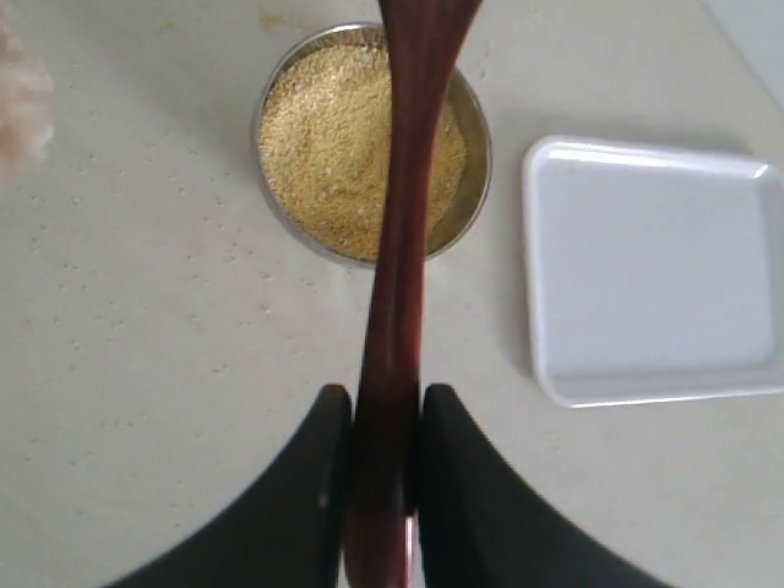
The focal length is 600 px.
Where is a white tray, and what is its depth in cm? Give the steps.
Pixel: (654, 245)
Edge pixels: (653, 147), (653, 401)
Apparent size = 401 - 147 = 254 px
Physical size ≈ 19.5 cm
Distance = focal length · physical size / apparent size = 600 · 19.5 / 254 = 46.1 cm
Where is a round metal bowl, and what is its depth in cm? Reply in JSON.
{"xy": [458, 219], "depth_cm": 35.6}
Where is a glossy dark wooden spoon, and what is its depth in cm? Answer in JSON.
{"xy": [393, 349], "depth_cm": 10.6}
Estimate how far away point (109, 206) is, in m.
0.339
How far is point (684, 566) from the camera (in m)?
0.456
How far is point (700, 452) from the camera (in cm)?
47.3
